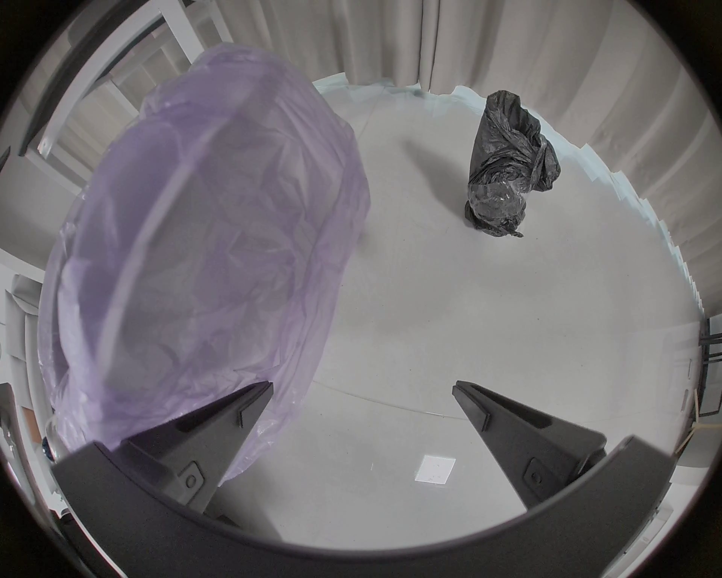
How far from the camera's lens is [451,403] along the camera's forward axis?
21.3 centimetres

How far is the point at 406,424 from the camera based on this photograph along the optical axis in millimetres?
212

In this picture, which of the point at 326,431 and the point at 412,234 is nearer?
the point at 326,431

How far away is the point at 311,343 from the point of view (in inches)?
9.82

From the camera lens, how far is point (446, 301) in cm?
24.5

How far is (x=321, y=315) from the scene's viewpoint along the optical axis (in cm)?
25.8

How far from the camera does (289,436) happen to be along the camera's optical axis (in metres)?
0.22

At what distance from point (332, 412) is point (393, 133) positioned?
50.2cm

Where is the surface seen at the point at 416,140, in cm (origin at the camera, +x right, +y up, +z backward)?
(11.2, 29.6, -32.0)

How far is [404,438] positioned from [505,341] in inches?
7.30

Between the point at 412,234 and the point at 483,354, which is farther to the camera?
the point at 412,234

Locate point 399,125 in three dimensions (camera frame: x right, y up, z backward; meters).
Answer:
(0.083, 0.353, -0.336)

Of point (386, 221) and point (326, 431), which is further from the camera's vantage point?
point (386, 221)

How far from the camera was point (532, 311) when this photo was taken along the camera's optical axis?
0.23m

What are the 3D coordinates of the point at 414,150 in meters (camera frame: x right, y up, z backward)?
(0.102, 0.263, -0.313)

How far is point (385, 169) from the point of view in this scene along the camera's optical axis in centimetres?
30.5

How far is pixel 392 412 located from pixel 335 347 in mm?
110

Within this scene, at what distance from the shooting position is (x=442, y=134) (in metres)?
0.32

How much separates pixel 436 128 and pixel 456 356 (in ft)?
1.46

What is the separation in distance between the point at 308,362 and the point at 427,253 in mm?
221

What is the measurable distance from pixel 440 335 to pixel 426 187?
23.4 cm
